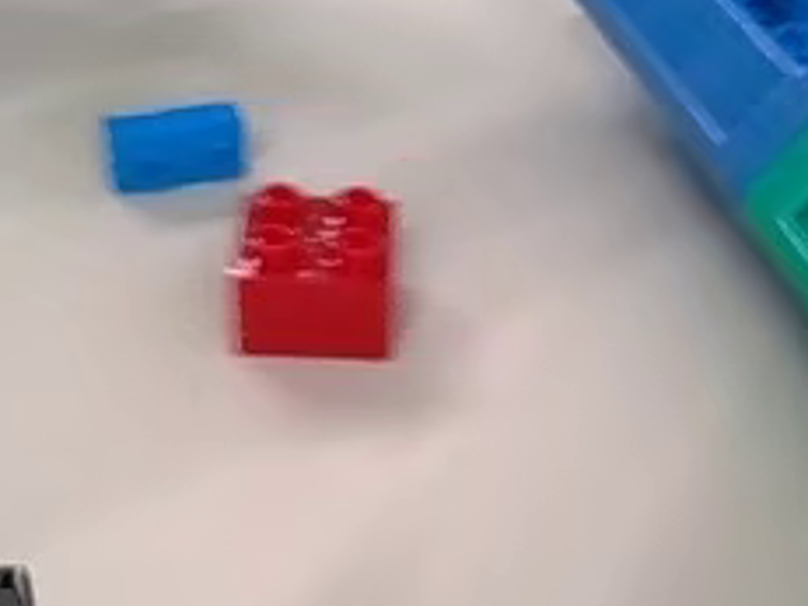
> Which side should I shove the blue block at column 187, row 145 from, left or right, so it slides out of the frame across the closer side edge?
Right.
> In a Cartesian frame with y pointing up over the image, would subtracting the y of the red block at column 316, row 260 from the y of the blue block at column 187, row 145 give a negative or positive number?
Positive.
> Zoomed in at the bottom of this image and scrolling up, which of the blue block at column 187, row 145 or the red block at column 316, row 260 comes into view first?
The red block.
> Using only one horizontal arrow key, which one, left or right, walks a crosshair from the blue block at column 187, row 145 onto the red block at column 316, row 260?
Right.
